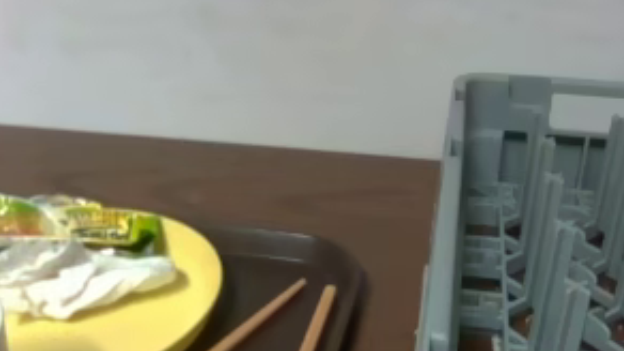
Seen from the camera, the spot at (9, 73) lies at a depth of 67.5 cm.
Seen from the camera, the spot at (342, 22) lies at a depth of 59.3 cm.
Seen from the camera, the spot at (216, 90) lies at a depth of 64.0 cm.
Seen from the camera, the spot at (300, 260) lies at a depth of 45.7 cm.
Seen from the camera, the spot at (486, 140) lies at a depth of 52.0 cm.
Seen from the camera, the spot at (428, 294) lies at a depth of 26.2 cm.
